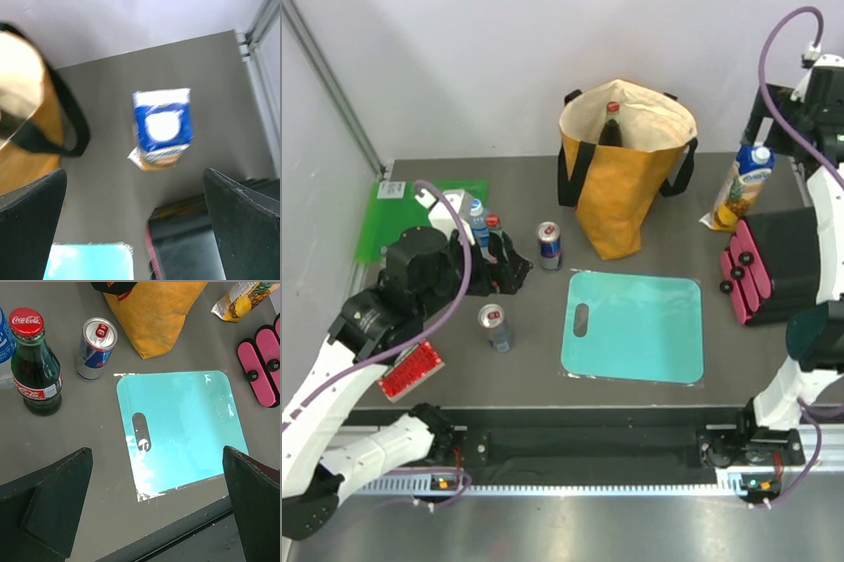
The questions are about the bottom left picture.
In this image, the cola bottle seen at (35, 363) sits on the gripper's left.
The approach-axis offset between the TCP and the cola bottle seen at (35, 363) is 0.123m.
